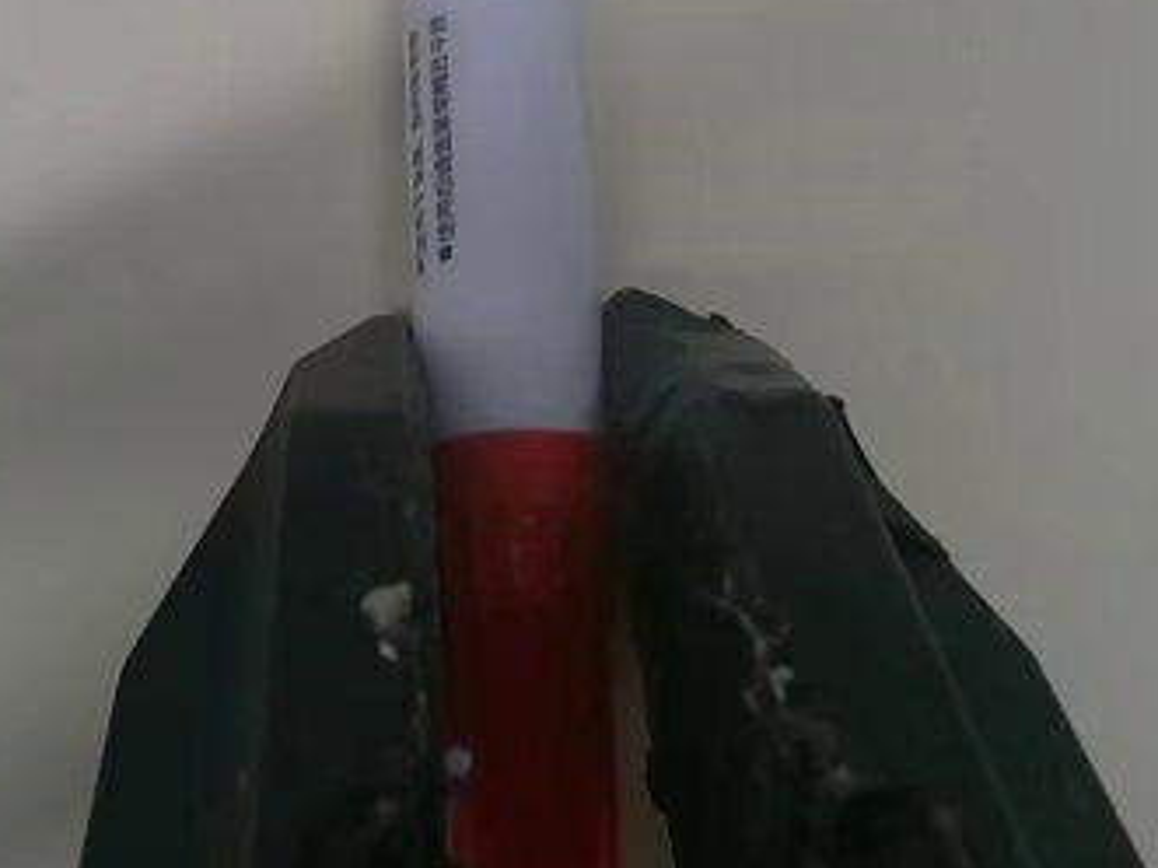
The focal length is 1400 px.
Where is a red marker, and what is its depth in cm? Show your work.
Location: (488, 89)
Edge pixels: (411, 200), (593, 190)
Size in the image = √((593 - 411)² + (200 - 190)²) = 182 px
True size ≈ 1.3 cm
Distance = focal length × true size / size in the image = 1400 × 1.3 / 182 = 10.0 cm
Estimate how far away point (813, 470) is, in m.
0.071
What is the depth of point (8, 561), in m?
0.102
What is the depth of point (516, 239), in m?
0.098
